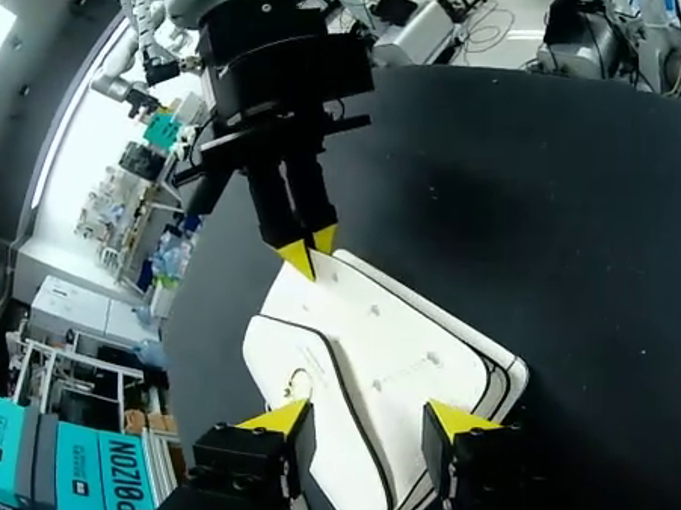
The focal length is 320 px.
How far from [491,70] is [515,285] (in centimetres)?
22.8

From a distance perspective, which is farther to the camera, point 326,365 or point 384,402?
point 326,365

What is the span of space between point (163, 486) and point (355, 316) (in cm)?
92.3

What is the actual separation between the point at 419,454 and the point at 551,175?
0.196 m

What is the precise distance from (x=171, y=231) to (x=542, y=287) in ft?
16.208

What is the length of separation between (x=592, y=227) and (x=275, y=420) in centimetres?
19.9

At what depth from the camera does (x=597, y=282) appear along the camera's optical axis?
0.455ft

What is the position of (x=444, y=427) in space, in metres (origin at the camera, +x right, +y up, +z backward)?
(0.032, -0.054, -0.086)

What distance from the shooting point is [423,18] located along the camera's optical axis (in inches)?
59.52

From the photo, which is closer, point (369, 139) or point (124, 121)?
point (369, 139)

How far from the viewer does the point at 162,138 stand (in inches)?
152.67

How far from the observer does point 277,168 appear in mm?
196

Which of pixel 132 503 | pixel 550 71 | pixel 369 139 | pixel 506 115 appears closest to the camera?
pixel 506 115

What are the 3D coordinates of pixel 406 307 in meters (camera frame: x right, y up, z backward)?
(0.034, -0.027, -0.162)

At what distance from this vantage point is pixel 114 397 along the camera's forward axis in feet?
8.915

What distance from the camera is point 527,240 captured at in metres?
0.182

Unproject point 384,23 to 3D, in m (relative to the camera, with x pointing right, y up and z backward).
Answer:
(0.244, 1.553, -1.701)

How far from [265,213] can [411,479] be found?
0.180 meters

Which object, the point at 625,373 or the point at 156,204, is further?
the point at 156,204

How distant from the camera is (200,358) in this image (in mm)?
487

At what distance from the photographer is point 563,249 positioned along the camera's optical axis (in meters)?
0.161

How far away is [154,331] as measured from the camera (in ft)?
12.979

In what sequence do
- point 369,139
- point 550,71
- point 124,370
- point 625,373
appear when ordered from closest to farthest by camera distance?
1. point 625,373
2. point 369,139
3. point 550,71
4. point 124,370
